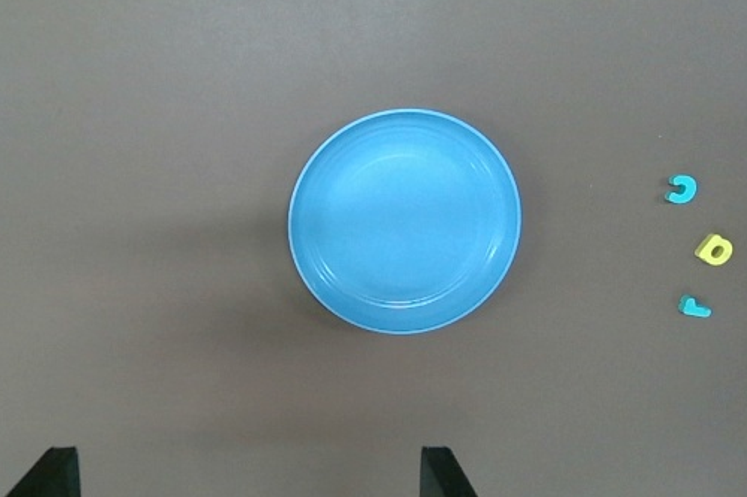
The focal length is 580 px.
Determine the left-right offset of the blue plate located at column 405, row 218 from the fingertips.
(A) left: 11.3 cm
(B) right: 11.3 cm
(B)
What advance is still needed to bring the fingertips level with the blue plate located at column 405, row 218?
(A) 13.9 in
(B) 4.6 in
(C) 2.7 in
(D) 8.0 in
(A)
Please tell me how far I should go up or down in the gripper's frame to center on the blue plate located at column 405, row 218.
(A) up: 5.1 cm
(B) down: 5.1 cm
(A)
